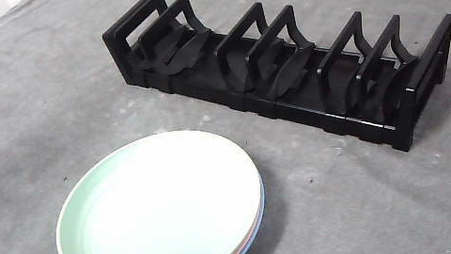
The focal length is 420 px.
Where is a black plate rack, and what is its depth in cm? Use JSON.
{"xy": [385, 100], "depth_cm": 44.3}
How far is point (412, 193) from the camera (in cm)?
39.6
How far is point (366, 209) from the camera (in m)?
0.396
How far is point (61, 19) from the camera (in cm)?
79.2
